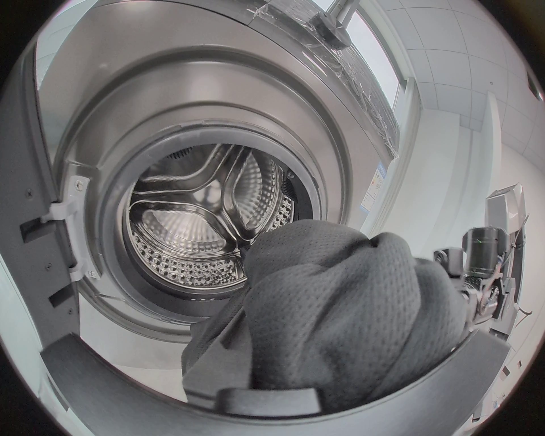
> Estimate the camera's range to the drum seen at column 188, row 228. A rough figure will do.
About 17 inches.
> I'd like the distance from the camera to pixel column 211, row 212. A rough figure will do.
About 17 inches.
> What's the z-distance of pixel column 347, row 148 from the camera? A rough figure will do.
About 8 inches.
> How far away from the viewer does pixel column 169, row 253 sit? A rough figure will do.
About 16 inches.
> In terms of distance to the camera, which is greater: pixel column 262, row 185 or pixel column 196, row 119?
Pixel column 262, row 185.
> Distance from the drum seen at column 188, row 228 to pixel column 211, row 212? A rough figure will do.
About 4 inches.
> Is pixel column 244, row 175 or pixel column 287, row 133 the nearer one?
Pixel column 287, row 133.
